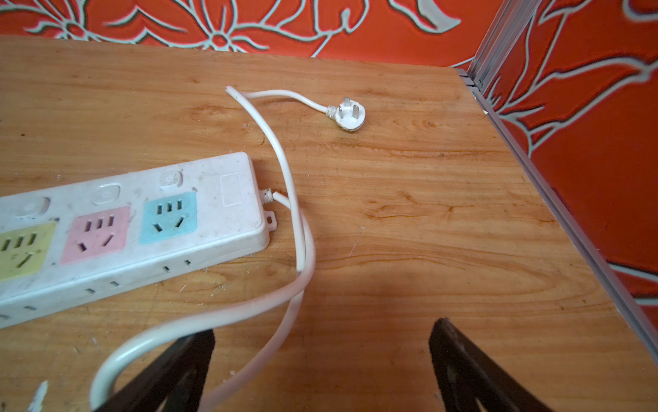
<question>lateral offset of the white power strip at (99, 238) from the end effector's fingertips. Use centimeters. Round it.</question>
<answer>Left: 14 centimeters.</answer>
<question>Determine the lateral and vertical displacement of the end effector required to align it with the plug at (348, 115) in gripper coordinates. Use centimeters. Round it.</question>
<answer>Right: 3 centimeters; up: 5 centimeters.</answer>
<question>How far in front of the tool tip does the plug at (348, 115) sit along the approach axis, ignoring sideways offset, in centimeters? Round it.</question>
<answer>20 centimeters.</answer>
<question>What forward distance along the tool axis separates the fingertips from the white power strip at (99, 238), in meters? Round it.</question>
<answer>0.06 meters.</answer>
